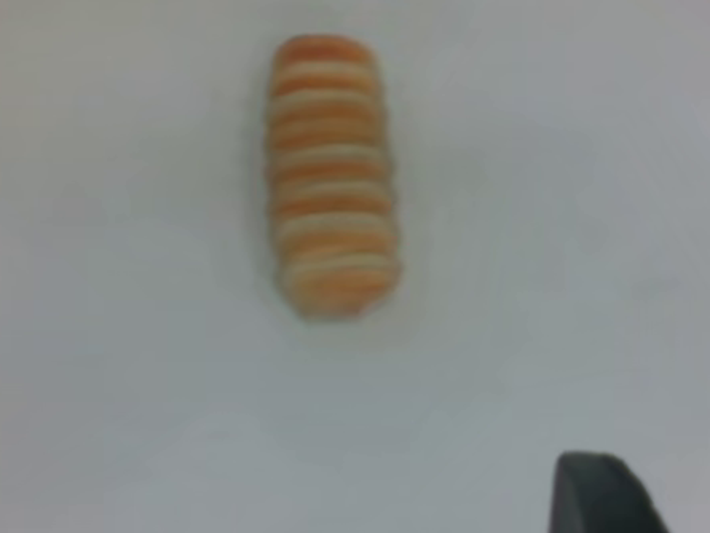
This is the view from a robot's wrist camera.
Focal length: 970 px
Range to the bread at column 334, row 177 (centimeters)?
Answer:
45.5 centimeters, roughly.
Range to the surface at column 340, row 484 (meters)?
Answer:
It's 0.446 meters away.
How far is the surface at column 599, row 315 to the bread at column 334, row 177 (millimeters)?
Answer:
Looks like 149 millimeters.
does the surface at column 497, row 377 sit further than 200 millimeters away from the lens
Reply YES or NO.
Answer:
YES
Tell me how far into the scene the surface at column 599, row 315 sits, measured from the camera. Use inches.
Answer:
I'd estimate 19.2 inches.
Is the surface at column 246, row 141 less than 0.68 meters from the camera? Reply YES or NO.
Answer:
YES
